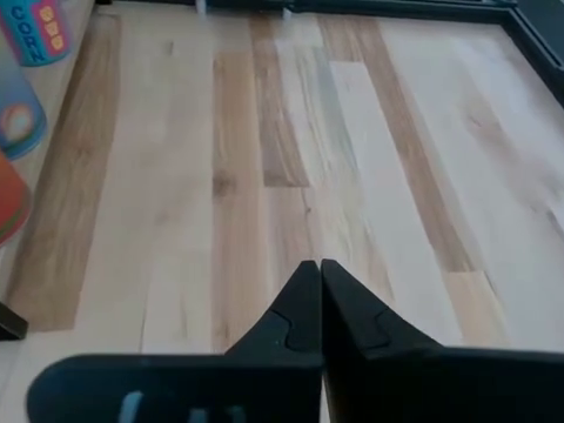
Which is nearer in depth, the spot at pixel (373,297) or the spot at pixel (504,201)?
the spot at pixel (373,297)

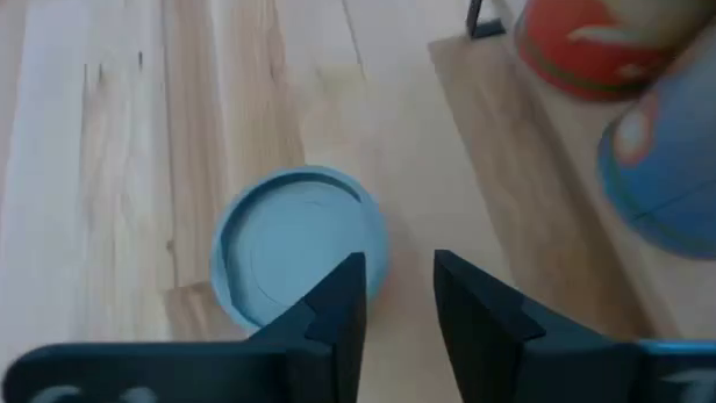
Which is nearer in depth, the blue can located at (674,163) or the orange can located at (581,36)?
the blue can

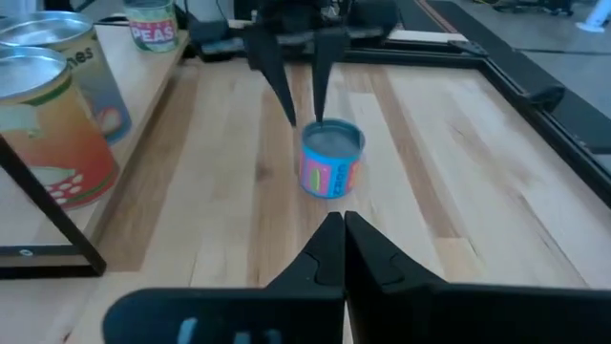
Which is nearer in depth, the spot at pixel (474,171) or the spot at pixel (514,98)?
the spot at pixel (474,171)

